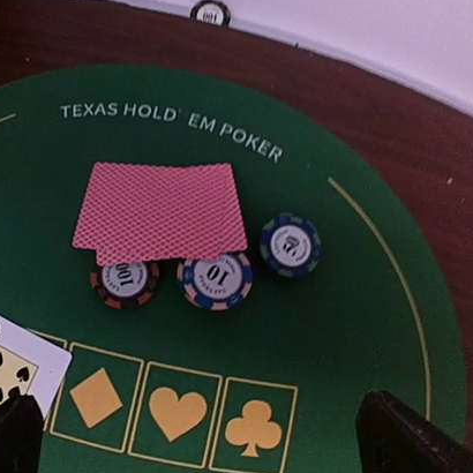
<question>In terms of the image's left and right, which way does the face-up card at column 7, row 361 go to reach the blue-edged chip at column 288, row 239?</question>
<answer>right</answer>
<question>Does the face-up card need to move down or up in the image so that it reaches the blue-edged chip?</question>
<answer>up</answer>
